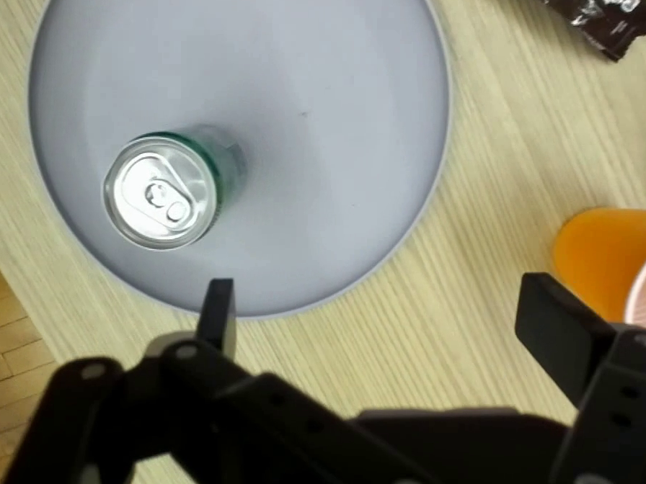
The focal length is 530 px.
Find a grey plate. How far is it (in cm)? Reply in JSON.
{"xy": [300, 65], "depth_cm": 33.0}
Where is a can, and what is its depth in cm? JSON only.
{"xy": [175, 176], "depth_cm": 24.3}
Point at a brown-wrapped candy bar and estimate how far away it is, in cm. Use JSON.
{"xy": [611, 11], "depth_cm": 28.6}
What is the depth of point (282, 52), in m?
0.330
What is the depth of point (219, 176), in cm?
25.8
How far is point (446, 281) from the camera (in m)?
0.350
